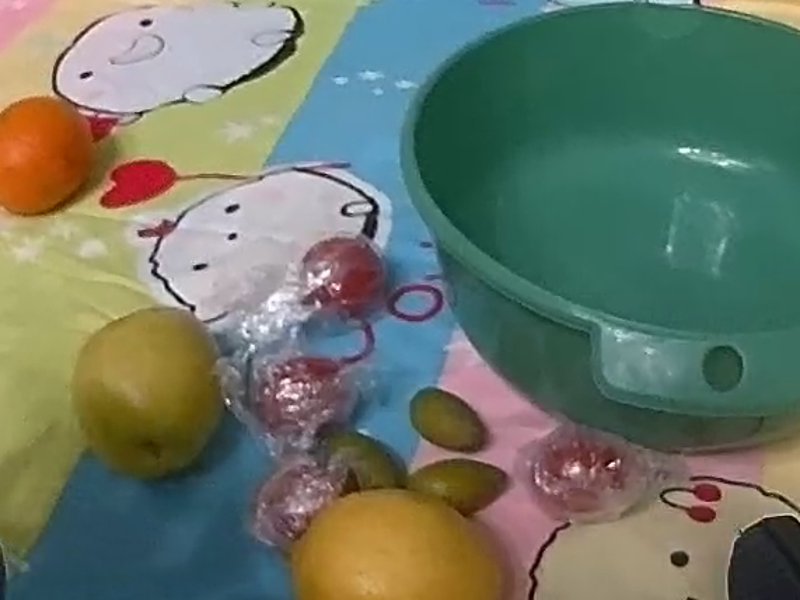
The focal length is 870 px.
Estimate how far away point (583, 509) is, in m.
0.257
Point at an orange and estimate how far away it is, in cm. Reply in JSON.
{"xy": [38, 153], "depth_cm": 41.1}
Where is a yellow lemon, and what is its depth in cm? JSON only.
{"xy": [395, 581], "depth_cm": 21.7}
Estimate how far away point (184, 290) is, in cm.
37.3
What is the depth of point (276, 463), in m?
0.295
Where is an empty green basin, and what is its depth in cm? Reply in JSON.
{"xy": [687, 210], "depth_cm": 37.1}
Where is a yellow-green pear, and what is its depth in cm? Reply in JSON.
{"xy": [147, 391], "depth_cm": 27.8}
